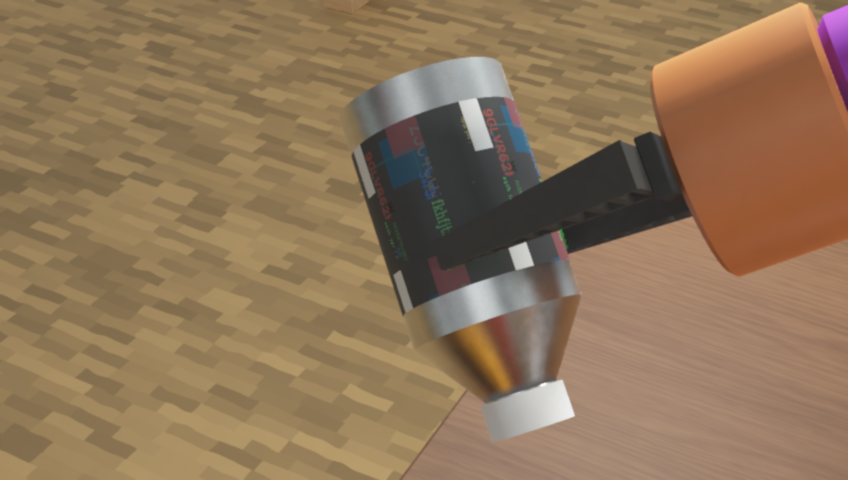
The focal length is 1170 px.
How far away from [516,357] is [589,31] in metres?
1.962

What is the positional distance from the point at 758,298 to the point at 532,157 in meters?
0.245

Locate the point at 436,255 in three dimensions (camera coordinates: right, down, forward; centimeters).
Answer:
(0.4, 0.5, 38.2)

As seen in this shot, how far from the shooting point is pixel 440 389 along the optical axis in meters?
1.473

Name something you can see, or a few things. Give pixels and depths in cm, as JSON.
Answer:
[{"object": "bottle", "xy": [435, 185], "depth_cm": 39.0}]

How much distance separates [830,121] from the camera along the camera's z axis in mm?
332

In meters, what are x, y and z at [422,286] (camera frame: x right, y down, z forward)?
(-0.001, 0.016, 0.392)

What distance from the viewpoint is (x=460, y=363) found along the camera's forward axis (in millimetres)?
394

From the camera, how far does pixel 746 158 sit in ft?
1.122

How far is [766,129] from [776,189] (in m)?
0.018

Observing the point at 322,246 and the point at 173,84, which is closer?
the point at 322,246

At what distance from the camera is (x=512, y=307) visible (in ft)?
1.254

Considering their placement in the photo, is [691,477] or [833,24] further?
[691,477]

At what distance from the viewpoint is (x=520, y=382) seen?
15.51 inches

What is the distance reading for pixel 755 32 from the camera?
1.168 feet

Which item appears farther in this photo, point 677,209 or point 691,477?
point 691,477

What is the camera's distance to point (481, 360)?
0.390 metres

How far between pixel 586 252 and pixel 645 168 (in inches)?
11.61
